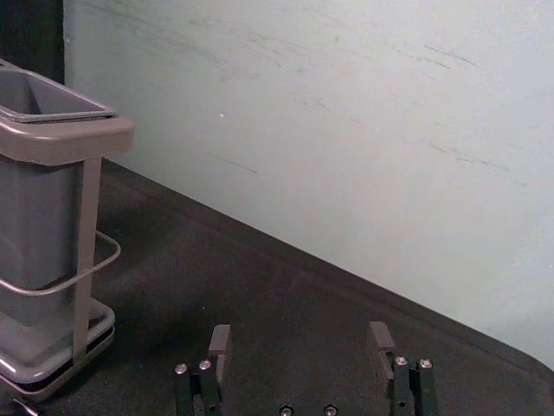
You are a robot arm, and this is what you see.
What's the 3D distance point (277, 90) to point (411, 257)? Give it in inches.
about 17.3 in
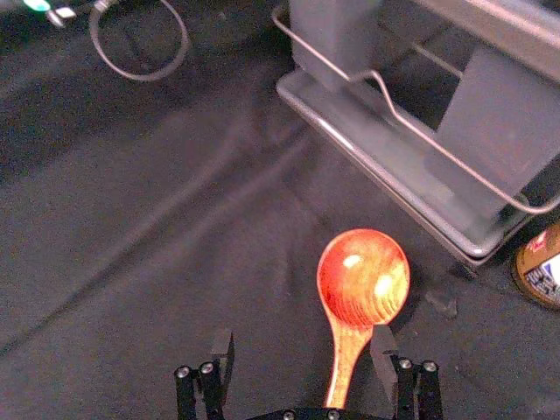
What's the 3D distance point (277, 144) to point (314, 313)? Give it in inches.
about 6.2 in
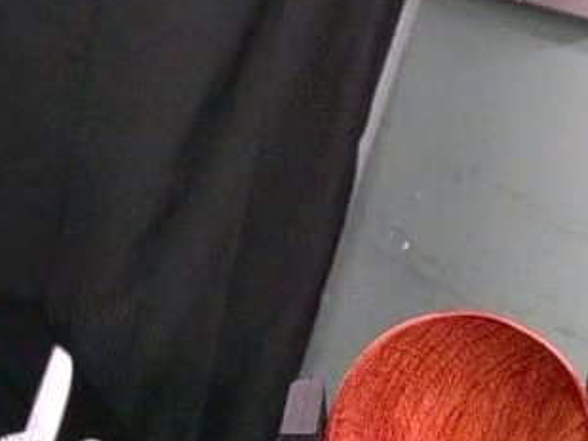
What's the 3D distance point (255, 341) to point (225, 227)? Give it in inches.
about 5.7 in
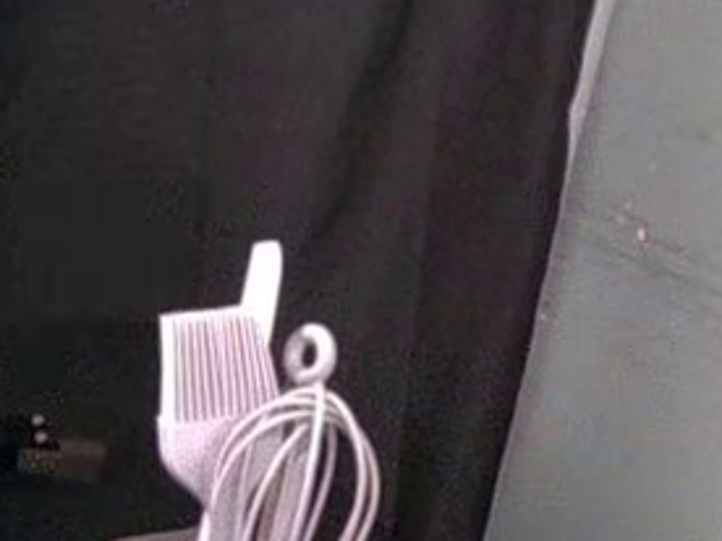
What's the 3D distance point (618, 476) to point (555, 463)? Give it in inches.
about 3.1 in
